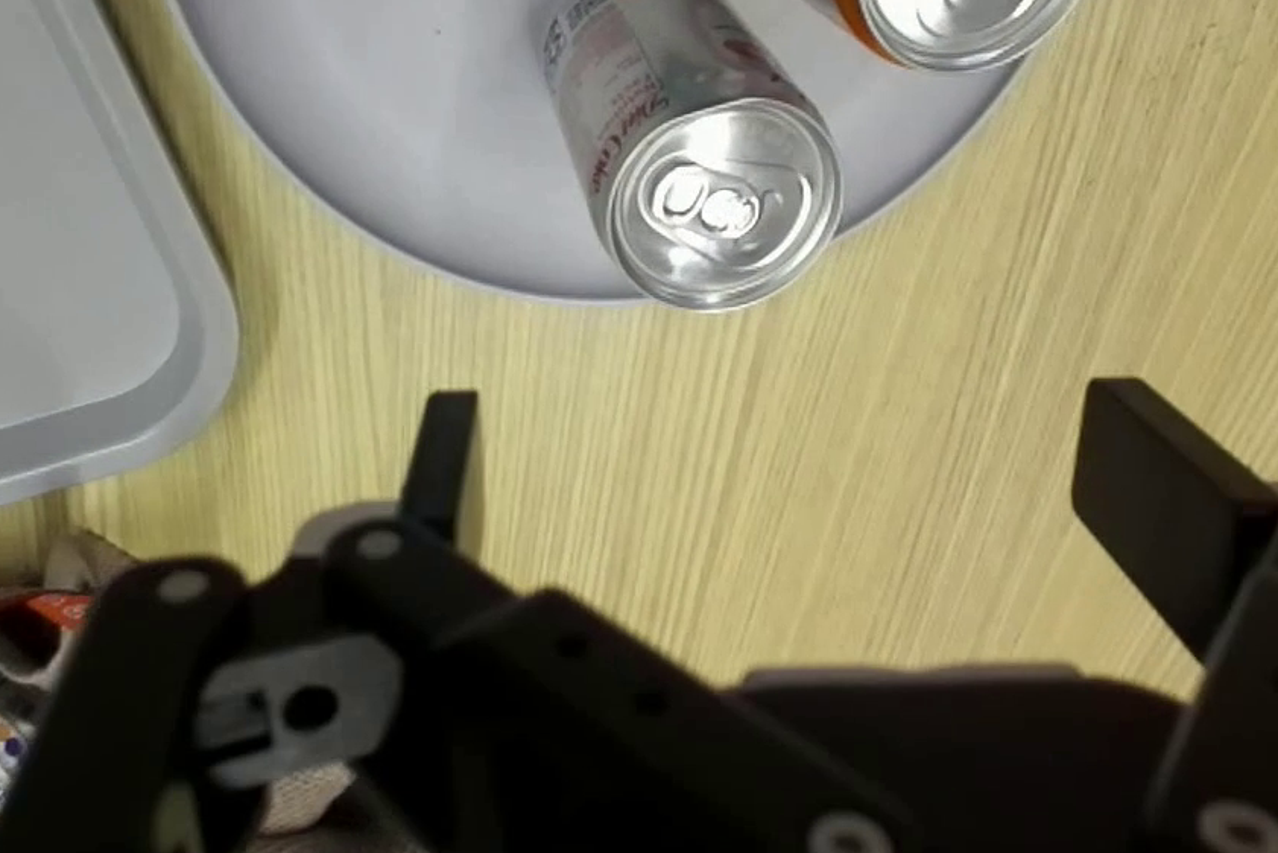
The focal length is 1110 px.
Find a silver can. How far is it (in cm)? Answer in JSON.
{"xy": [693, 128], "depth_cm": 23.5}
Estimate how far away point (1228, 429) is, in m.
0.460
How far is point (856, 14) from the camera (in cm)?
23.1
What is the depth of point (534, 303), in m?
0.356
